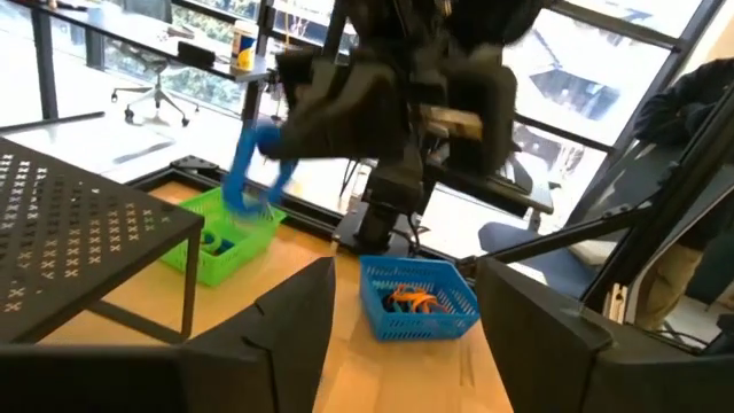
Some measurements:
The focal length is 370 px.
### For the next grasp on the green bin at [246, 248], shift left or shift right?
My answer: left.

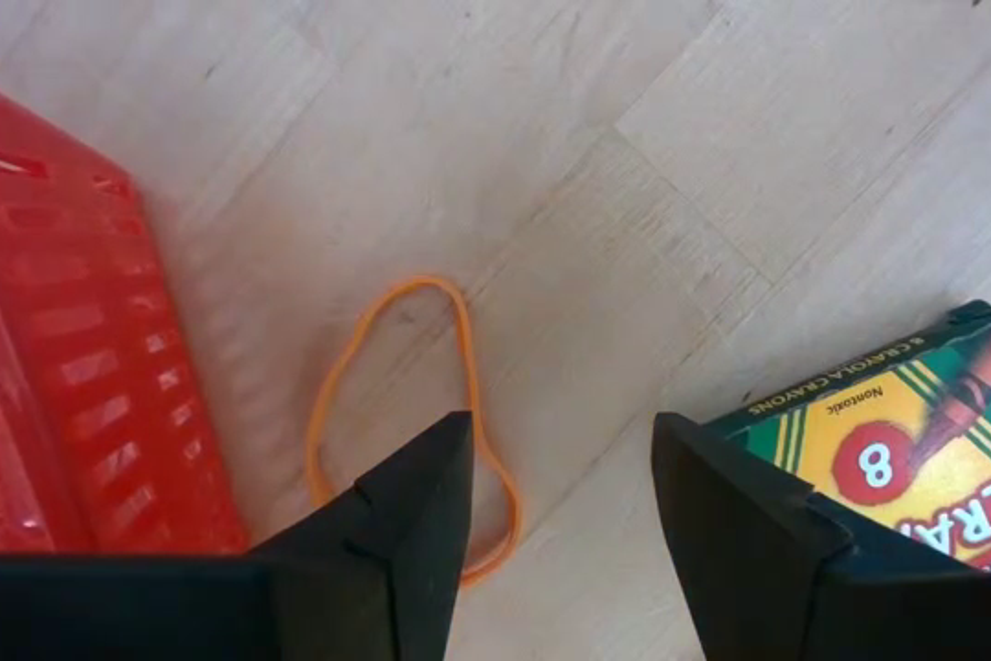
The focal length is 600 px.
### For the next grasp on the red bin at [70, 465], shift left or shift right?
My answer: left.

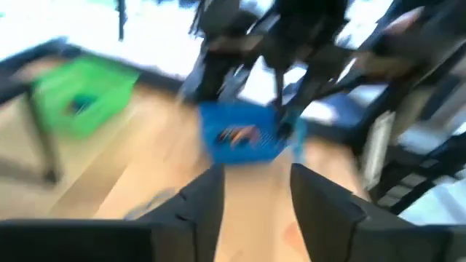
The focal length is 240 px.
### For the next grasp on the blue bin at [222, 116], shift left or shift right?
My answer: left.

